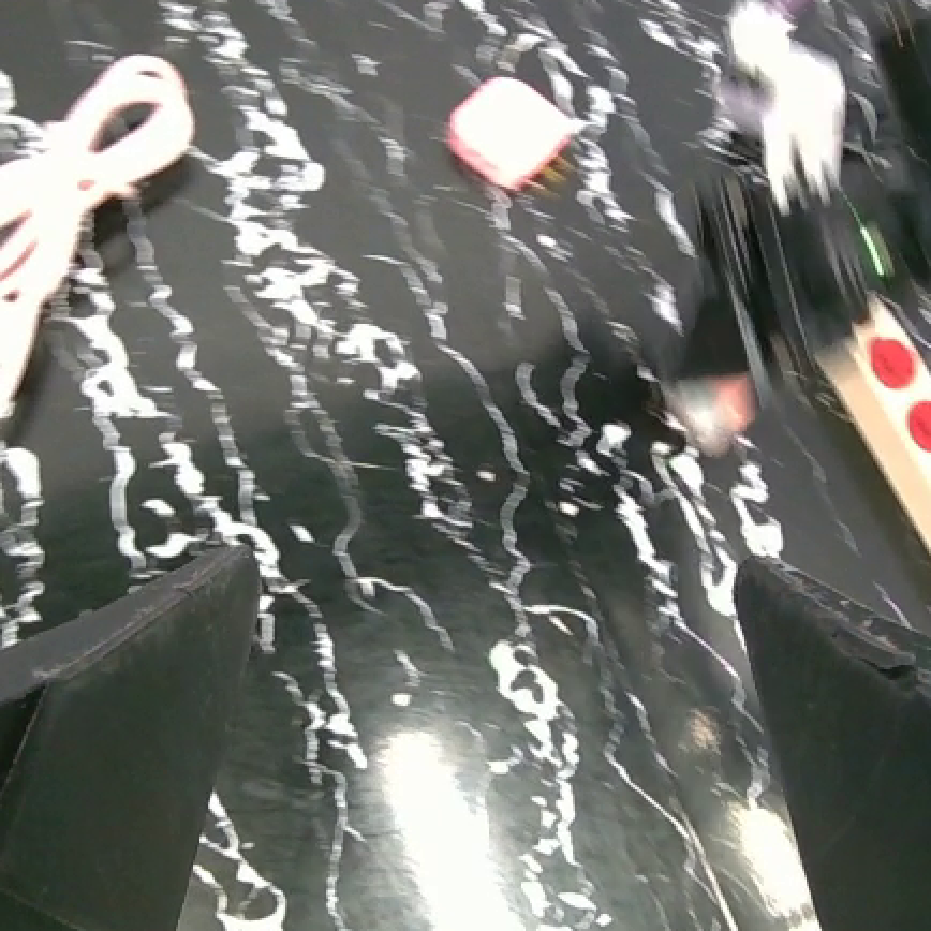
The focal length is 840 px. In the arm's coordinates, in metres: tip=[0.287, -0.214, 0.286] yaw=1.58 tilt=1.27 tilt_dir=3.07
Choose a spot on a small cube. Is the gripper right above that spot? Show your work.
Small cube: pixel (509, 131)
Going straight down, the gripper lands at: (348, 725)
Error right in the image ≈ 0.065 m
Error up in the image ≈ 0.352 m
Image right, in the arm's axes = (cos(yaw), sin(yaw)) = (cos(1.58), sin(1.58)) = (-0.009, 1.000)
Image up, in the arm's axes = (-sin(yaw), cos(yaw)) = (-1.000, -0.009)
Move = error right × image right + error up × image up = 0.065 × (-0.009, 1.000) + 0.352 × (-1.000, -0.009) = (-0.353, 0.062) m
Target = tip + move = (0.287, -0.214) + (-0.353, 0.062) = (-0.066, -0.152) m
Distance to move = √((-0.353)² + 0.062²) = 0.358 m
Lined up (within 0.02 m)? 0.358 ≥ 0.02, so no
